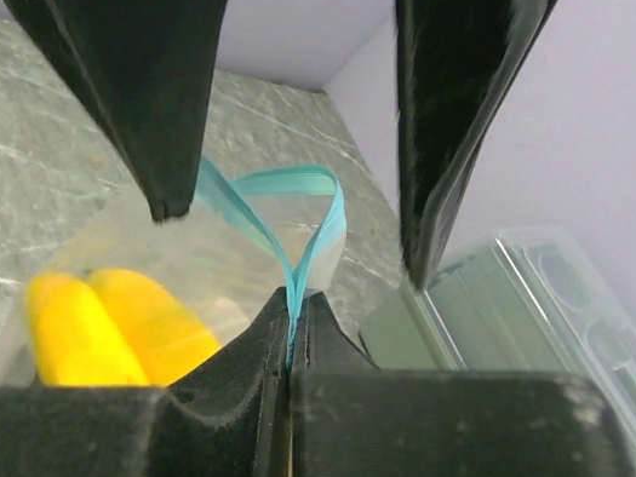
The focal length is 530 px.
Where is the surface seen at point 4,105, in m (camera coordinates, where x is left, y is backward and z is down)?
(0.300, -0.498, -0.127)

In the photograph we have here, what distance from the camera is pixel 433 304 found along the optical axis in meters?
0.533

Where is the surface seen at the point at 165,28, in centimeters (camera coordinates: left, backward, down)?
(4.6, -15.8, -6.4)

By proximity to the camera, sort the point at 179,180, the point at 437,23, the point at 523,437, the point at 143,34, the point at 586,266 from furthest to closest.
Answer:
the point at 586,266, the point at 179,180, the point at 143,34, the point at 437,23, the point at 523,437

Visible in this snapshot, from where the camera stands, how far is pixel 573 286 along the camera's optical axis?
1.720 feet

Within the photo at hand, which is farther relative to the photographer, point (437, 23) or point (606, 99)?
point (606, 99)

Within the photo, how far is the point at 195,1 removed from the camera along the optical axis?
6.52 inches

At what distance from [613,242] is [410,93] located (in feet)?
1.998

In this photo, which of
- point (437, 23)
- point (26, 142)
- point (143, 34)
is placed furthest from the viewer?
point (26, 142)

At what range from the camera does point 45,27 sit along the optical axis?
13.8cm

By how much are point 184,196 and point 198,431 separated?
0.145 meters

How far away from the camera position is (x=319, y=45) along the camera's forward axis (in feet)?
2.743

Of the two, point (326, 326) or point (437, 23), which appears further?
point (326, 326)

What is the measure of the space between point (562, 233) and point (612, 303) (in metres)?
0.092

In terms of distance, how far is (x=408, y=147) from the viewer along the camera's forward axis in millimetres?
104

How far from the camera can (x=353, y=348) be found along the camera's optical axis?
99 mm

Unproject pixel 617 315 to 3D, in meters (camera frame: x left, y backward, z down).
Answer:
(-0.316, -0.550, 0.081)

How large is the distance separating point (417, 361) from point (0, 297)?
0.383 metres

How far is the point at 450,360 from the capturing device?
0.509 metres

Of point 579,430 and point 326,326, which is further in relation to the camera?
point 326,326

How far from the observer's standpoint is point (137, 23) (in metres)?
0.150

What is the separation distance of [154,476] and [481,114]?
81 millimetres

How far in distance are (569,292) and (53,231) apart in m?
0.482
